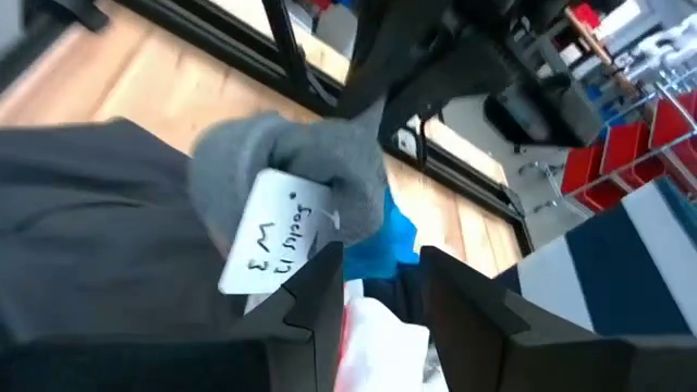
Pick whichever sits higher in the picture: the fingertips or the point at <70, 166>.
the point at <70, 166>
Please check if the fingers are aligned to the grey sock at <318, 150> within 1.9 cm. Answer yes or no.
no
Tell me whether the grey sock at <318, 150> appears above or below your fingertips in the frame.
above
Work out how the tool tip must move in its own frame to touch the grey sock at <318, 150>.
2.4 cm left / 2.2 cm up / 5.1 cm forward
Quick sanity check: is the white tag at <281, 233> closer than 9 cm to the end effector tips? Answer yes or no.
yes
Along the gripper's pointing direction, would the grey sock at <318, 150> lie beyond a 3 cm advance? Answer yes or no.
yes
